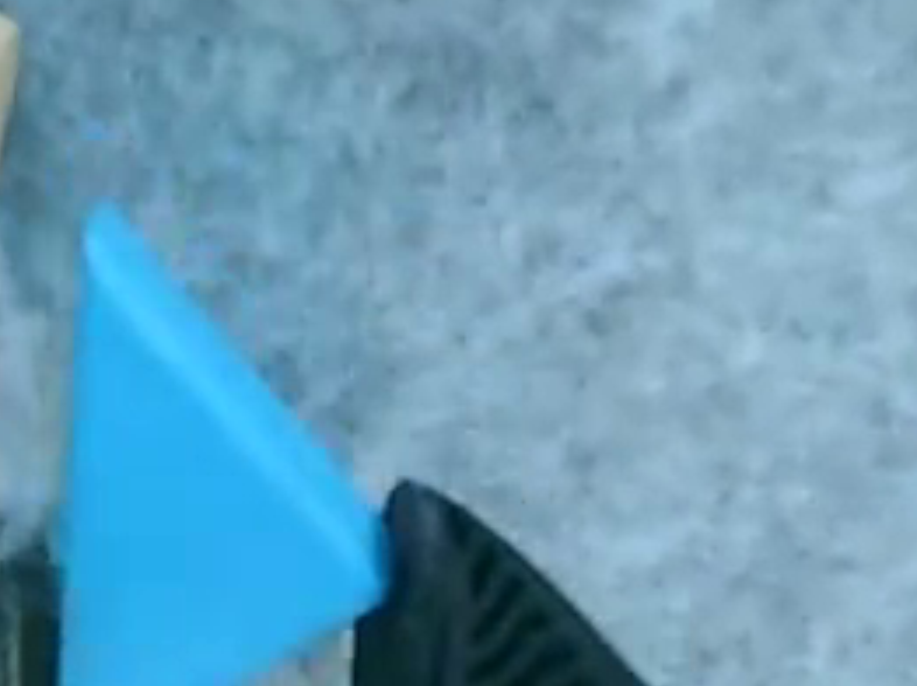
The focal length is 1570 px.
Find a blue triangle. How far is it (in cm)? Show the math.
Location: (222, 547)
Edges: (68, 496), (375, 520)
Span in pixels = √((375 − 68)² + (520 − 496)²) = 308 px
True span ≈ 2.3 cm
Depth = focal length × true span ÷ span in pixels = 1570 × 2.3 ÷ 308 = 11.7 cm
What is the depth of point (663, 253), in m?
0.137
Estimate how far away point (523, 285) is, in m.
0.139
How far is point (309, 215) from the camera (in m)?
0.137
